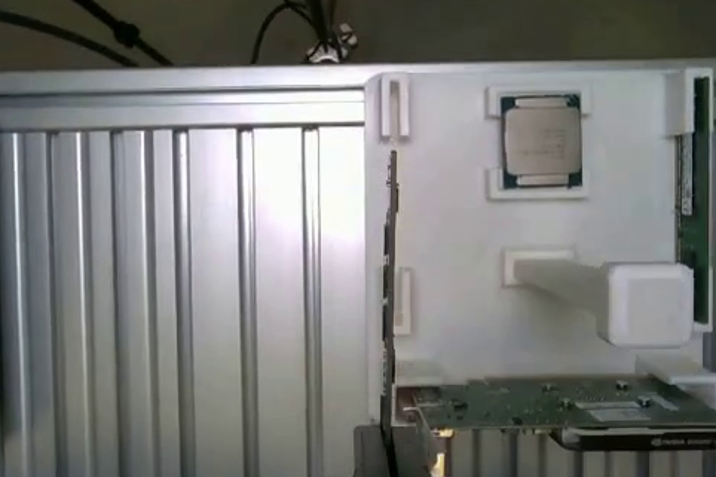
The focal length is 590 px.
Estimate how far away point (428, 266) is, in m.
0.34
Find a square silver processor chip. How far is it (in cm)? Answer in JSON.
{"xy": [541, 125], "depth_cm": 32.6}
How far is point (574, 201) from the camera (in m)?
0.34
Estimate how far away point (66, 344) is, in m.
0.36
